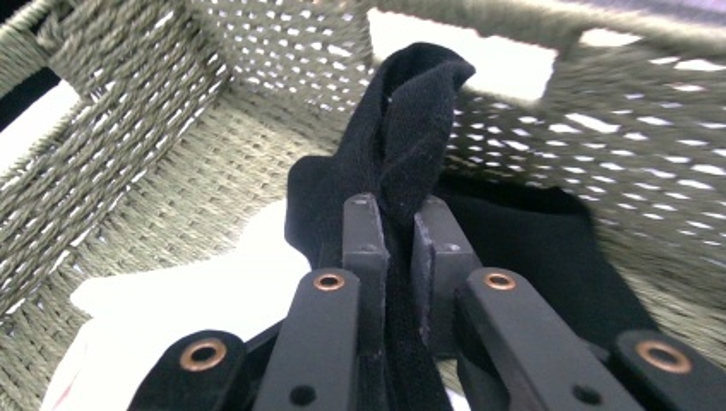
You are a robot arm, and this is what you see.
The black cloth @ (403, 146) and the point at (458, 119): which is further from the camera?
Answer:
point at (458, 119)
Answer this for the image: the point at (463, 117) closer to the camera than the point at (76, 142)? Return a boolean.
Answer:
true
